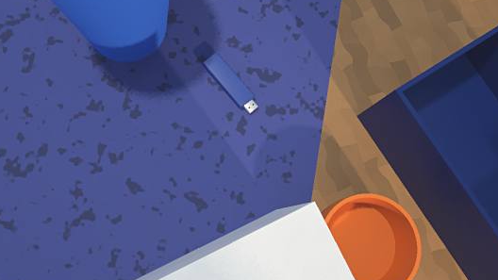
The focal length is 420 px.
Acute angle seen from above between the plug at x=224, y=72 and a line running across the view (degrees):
49
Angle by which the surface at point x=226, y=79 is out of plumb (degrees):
89
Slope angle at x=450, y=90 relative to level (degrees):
0
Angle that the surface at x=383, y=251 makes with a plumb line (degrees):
90
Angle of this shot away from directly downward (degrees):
14
